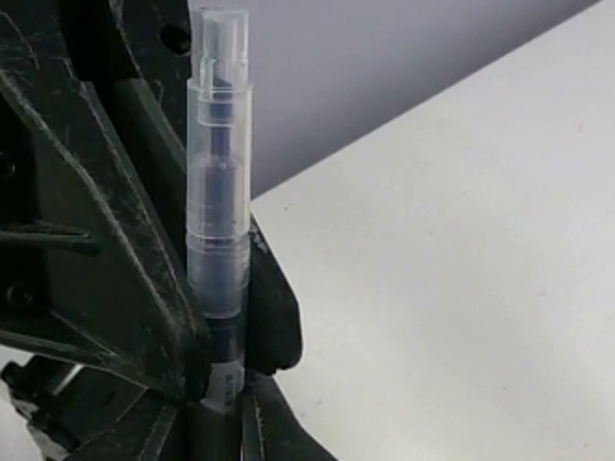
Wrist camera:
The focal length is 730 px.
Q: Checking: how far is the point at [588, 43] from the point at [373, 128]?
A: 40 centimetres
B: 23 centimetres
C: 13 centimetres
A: B
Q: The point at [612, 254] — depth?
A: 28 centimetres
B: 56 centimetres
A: B
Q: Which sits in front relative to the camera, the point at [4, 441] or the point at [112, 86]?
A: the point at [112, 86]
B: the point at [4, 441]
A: A
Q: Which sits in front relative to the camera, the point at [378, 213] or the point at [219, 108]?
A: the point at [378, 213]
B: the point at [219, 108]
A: B
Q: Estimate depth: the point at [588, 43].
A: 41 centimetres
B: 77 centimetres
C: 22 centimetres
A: B
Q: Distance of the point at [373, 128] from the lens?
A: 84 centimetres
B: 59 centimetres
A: A
